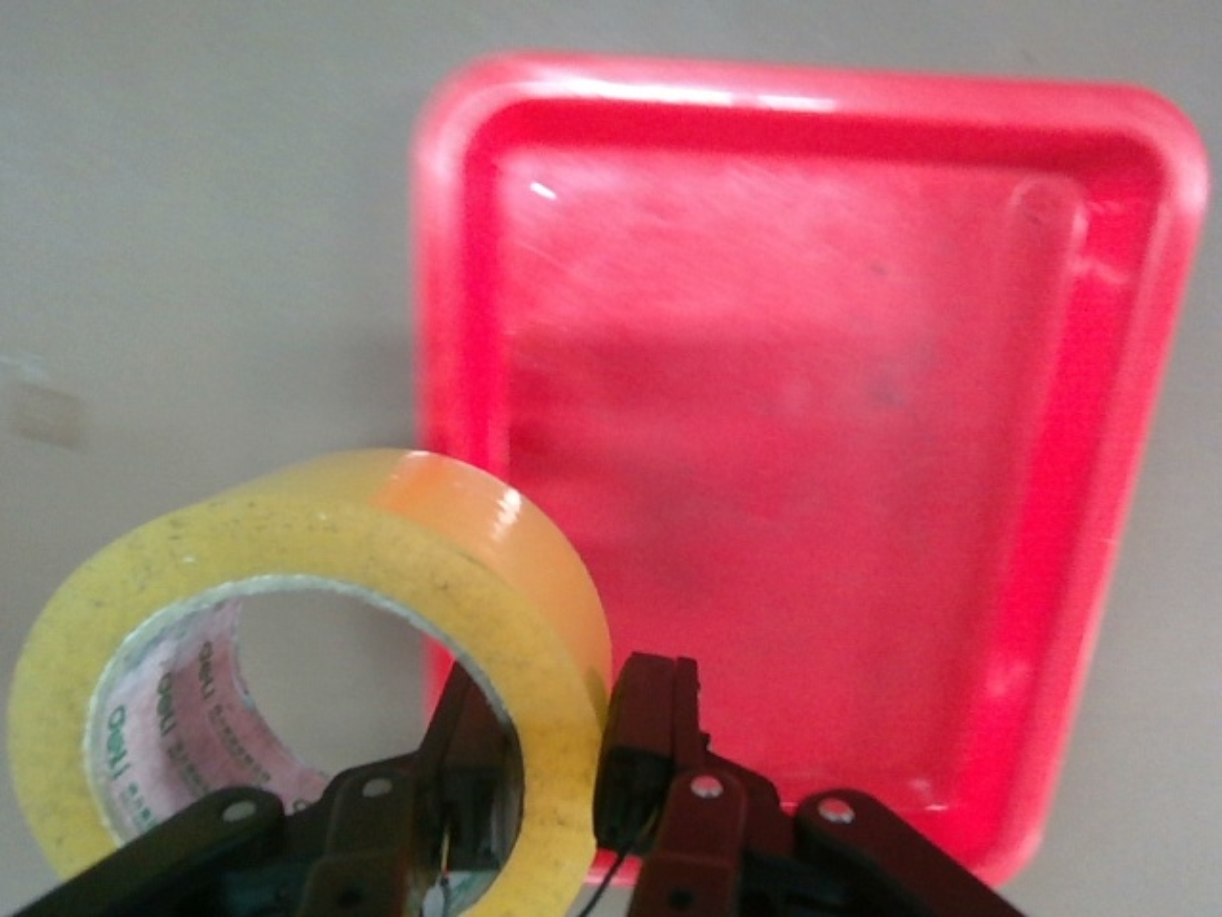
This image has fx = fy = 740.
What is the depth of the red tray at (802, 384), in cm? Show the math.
Real size: about 26.9 cm
Edge pixels: (417, 320), (1128, 502)
Size in pixels = sqrt((1128 - 417)^2 + (502 - 320)^2) = 734 px
Depth = focal length * real size / size in pixels = 740 * 26.9 / 734 = 27.1 cm
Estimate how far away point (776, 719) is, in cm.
33.3
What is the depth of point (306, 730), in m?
0.34
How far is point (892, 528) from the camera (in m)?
0.31
